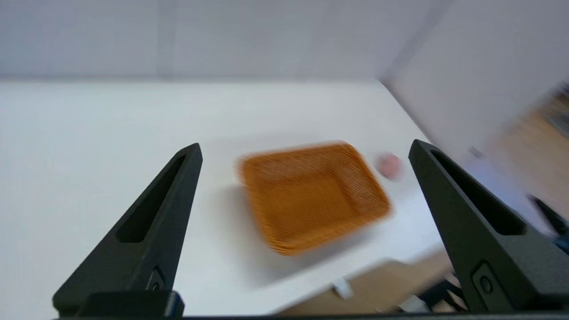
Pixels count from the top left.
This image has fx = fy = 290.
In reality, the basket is 18cm wide.
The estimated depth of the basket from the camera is 61cm.
